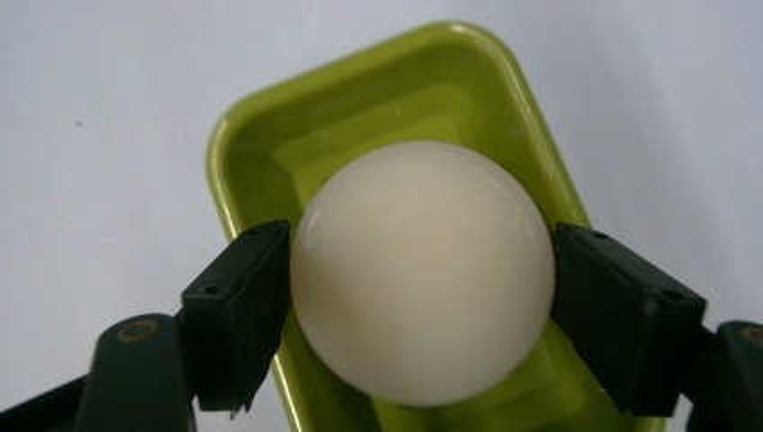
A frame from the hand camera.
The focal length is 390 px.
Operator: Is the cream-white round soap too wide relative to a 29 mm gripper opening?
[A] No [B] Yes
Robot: [B] Yes
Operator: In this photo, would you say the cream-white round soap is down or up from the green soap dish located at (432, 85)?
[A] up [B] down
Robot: [B] down
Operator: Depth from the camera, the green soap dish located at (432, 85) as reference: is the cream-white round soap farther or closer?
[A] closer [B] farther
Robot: [A] closer
